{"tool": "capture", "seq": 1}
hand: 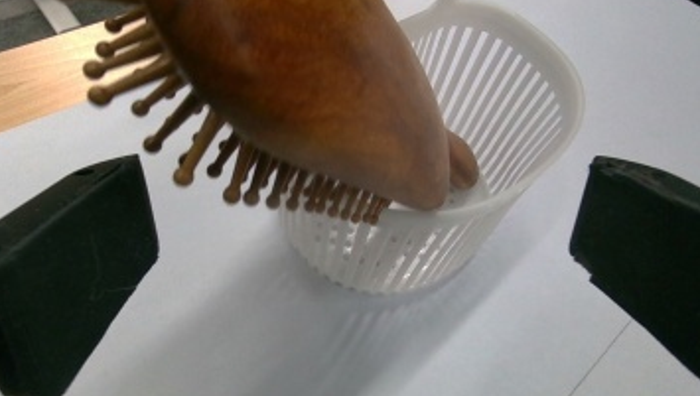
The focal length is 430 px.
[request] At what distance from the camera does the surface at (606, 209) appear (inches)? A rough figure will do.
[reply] I'd estimate 3 inches.
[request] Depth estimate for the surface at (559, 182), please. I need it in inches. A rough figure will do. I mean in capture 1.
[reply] The surface at (559, 182) sits about 11 inches away.
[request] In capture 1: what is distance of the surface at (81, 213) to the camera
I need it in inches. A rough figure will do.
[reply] Depth: 3 inches.
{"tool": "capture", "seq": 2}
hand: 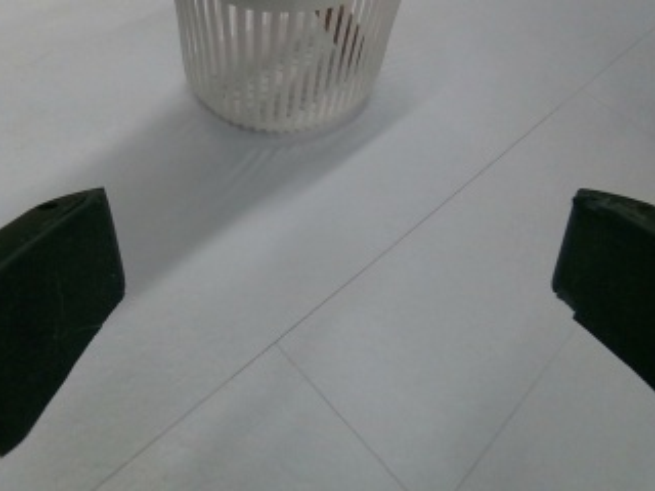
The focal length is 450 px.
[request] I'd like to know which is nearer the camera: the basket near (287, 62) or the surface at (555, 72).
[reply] The basket near (287, 62).
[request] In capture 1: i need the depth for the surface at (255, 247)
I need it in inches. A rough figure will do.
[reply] Somewhere near 9 inches.
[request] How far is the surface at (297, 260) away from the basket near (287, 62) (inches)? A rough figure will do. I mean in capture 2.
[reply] Roughly 4 inches in a straight line.
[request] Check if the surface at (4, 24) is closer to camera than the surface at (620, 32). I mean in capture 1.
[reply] no
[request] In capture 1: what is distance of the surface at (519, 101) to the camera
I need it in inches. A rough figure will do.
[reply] Roughly 9 inches from the viewpoint.
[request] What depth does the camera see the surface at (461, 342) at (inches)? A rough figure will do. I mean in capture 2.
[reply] The depth is 8 inches.
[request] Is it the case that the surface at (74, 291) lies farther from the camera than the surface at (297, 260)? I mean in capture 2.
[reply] no
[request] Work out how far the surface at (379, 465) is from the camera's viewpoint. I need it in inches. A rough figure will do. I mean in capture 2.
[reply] Estimated at 7 inches.
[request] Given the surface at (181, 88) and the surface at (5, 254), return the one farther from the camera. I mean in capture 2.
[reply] The surface at (181, 88), by depth.
